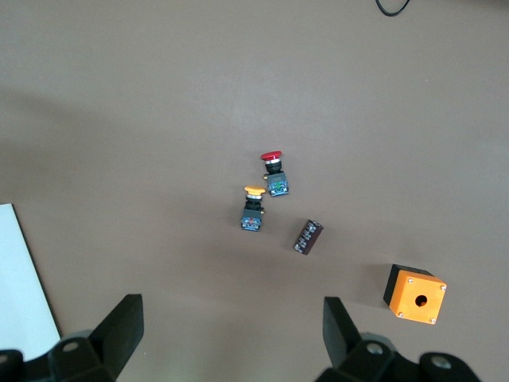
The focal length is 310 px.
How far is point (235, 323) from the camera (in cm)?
62.4
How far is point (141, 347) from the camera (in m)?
0.637
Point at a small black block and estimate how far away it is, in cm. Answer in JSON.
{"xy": [308, 235], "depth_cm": 56.6}
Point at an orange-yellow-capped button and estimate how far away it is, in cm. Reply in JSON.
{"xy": [253, 208], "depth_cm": 56.7}
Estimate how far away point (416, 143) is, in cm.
56.6
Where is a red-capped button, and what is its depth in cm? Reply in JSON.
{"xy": [274, 170], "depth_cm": 55.6}
